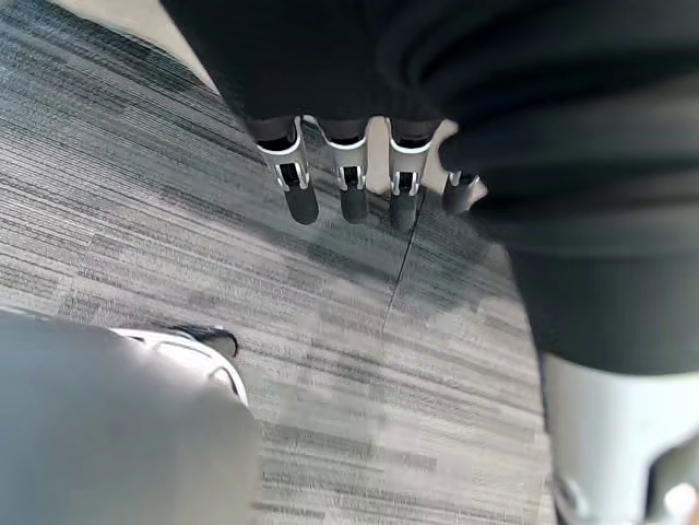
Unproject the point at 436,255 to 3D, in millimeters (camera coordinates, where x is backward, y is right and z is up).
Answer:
(-645, 152, 33)

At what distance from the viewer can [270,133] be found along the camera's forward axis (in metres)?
0.11

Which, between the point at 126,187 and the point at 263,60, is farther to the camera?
the point at 126,187

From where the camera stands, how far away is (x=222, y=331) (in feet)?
1.64

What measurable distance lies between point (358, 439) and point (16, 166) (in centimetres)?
64.8

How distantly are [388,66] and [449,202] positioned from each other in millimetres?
118

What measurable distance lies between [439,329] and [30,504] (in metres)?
0.59

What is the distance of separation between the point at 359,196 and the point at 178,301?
1.423ft

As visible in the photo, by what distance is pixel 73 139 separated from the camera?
47.3cm

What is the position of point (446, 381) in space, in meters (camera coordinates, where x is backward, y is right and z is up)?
(-0.637, 0.169, -0.209)

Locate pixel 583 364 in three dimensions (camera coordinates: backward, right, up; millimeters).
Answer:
(-61, 42, -17)

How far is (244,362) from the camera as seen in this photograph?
0.53 meters

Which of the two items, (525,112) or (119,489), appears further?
(119,489)

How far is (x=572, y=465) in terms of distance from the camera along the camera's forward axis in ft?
0.22

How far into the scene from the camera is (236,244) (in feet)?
1.74

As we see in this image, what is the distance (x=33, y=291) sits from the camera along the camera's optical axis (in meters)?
0.44

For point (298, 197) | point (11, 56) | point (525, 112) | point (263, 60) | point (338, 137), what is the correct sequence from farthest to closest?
point (11, 56) > point (298, 197) > point (338, 137) > point (263, 60) > point (525, 112)

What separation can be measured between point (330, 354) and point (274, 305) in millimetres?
128

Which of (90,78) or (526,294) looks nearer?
(526,294)

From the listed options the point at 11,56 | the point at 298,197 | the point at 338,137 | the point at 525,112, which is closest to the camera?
the point at 525,112

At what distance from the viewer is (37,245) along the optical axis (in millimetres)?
449

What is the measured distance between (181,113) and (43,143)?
0.621 feet

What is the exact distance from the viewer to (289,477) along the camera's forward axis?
0.52m
